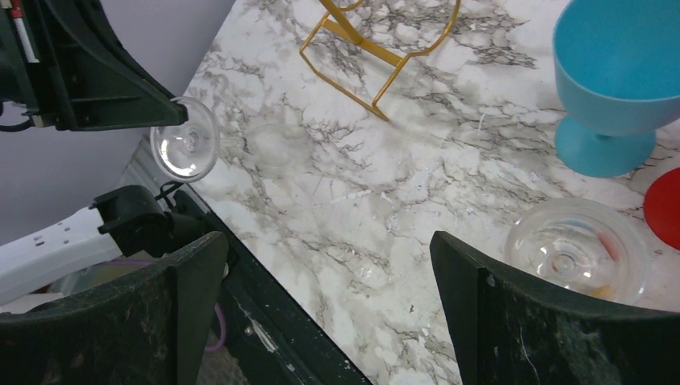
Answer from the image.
Query: What's the along-axis gap between the gripper tips and the gold rack near (341, 22)?
Result: 32.0 centimetres
Query: What's the along-axis gap between the gripper tips and the blue cup near (617, 35)?
Result: 13.8 centimetres
Query: How far should you strafe to line up with the gold rack near (341, 22)?
Result: right: 0.5 centimetres
Query: Side offset from my fingertips to the blue cup near (617, 35)?
Result: right: 18.2 centimetres
